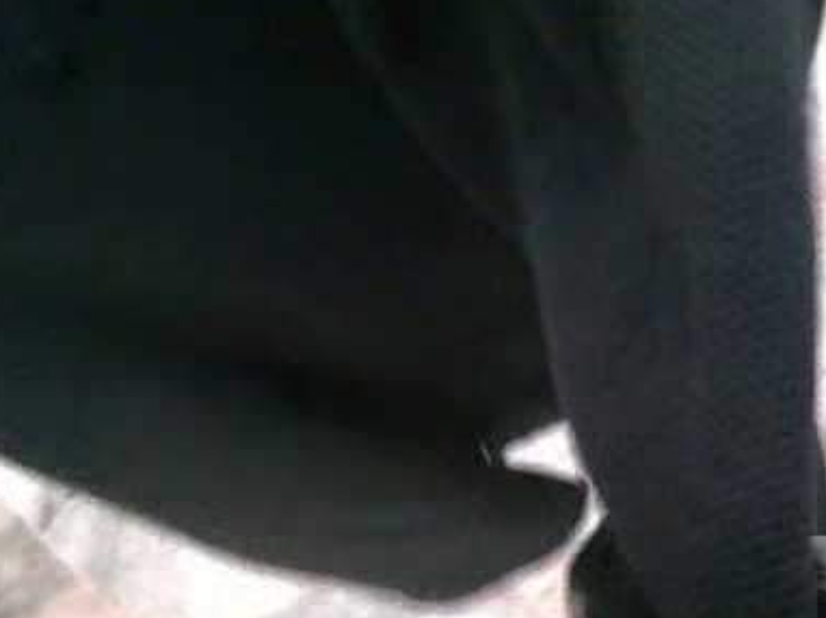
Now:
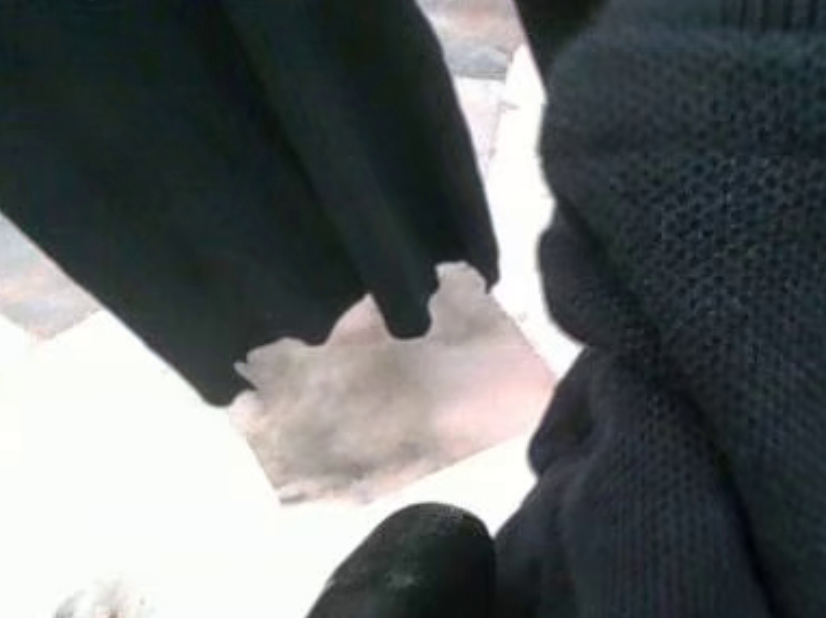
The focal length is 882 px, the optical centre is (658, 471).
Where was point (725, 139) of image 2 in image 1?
out of view
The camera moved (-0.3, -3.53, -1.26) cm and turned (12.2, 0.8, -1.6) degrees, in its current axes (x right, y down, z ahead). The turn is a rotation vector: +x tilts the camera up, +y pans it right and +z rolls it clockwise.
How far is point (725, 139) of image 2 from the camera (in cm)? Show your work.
Same point in image 1: out of view, so can't triangulate
Depth by eye: about 6.6 cm
